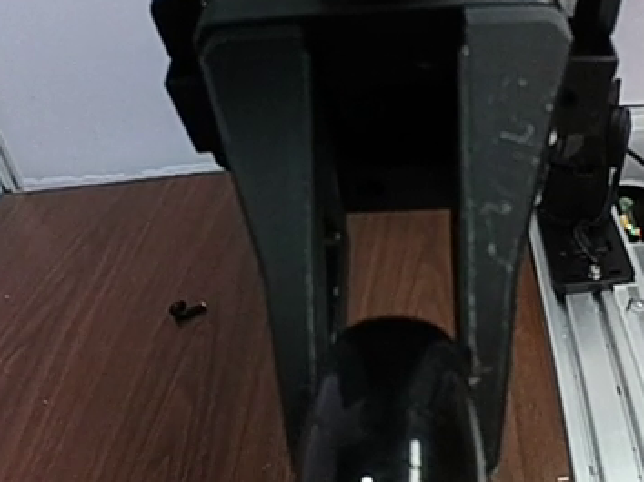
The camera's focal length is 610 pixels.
25 cm — is pixel (x=88, y=375) closer than that to the camera? True or false?

false

6 cm — is pixel (x=370, y=190) closer than that to the camera? True or false?

false

30 cm — is pixel (x=557, y=259) closer than that to the camera? True or false?

false

5 cm — is pixel (x=373, y=421) closer than that to the camera? True or false?

false

4 cm — is pixel (x=506, y=290) closer than that to the camera? True or false?

false

5 cm — is pixel (x=404, y=26) closer than that to the camera? True or false?

false

